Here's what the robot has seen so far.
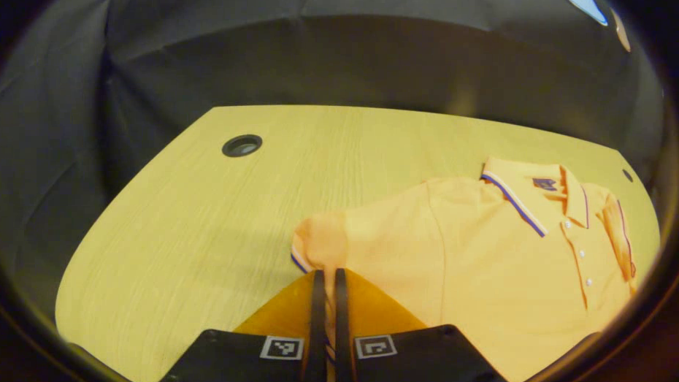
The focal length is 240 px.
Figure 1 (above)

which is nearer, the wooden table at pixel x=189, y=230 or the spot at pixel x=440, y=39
Looks like the wooden table at pixel x=189, y=230.
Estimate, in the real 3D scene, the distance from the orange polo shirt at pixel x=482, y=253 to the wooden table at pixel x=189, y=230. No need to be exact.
It's about 10 inches.
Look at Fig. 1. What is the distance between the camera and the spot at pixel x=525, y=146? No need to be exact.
Depth: 12 inches.
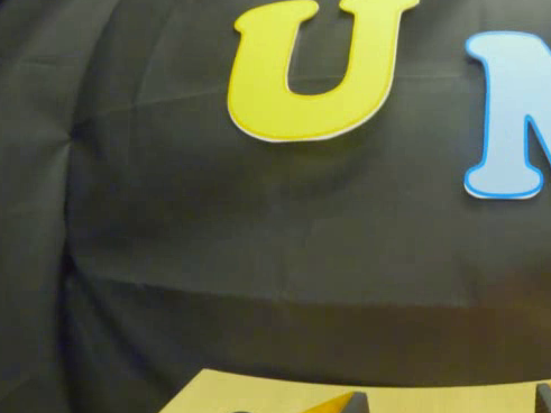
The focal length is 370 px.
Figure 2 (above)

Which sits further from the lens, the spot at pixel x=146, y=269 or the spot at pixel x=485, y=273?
I think the spot at pixel x=146, y=269.
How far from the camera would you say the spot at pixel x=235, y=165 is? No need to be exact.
Roughly 26 inches from the viewpoint.
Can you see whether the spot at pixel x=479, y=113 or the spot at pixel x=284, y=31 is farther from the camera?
The spot at pixel x=284, y=31 is farther.
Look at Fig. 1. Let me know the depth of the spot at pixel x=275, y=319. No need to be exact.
The spot at pixel x=275, y=319 sits about 3 inches away.
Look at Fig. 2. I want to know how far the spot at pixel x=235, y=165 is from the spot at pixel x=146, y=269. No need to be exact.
About 13 inches apart.
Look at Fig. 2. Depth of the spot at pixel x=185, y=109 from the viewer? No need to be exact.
28 inches.
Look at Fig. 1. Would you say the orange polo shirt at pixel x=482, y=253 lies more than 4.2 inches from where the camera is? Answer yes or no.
Yes.
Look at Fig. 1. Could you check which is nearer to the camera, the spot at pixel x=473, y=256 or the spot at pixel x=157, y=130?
Pretty sure it's the spot at pixel x=473, y=256.
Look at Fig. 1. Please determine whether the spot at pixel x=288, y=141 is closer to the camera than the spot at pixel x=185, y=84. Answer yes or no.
Yes.
